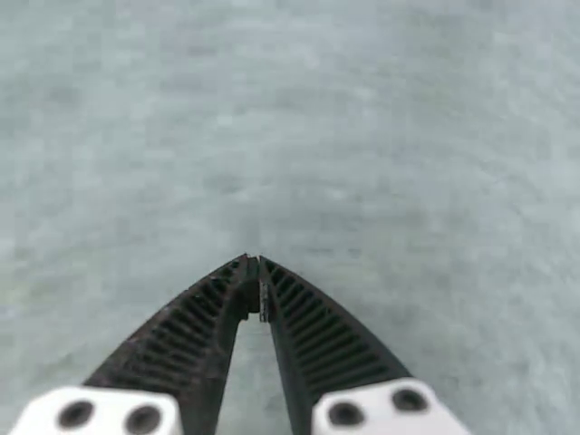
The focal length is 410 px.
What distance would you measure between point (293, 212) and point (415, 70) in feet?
0.22

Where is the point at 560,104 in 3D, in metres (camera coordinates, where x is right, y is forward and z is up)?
(0.108, 0.162, 0.042)

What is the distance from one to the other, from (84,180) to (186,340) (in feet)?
0.22

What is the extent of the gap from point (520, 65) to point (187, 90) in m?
0.12

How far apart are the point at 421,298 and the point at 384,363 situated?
0.239 ft

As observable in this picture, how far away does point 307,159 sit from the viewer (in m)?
0.14

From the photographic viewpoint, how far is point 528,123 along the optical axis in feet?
0.52

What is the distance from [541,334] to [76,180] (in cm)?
18.1

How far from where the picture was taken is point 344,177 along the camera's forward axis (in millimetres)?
146

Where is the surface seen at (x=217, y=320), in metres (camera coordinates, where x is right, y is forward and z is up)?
(-0.016, 0.101, -0.027)

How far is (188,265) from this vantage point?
137 mm

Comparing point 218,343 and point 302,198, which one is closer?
point 218,343

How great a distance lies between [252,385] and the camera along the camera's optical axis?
0.468 feet

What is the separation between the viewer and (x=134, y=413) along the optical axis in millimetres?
72

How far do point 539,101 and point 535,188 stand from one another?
0.03 m

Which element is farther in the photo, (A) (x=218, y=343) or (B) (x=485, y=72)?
(B) (x=485, y=72)

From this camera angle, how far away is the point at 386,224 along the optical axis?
15.0 cm

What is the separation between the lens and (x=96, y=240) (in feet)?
0.43

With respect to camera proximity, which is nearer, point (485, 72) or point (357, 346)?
point (357, 346)

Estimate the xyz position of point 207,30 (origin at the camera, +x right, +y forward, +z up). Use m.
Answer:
(-0.025, 0.135, 0.059)

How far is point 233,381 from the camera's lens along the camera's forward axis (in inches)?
5.56
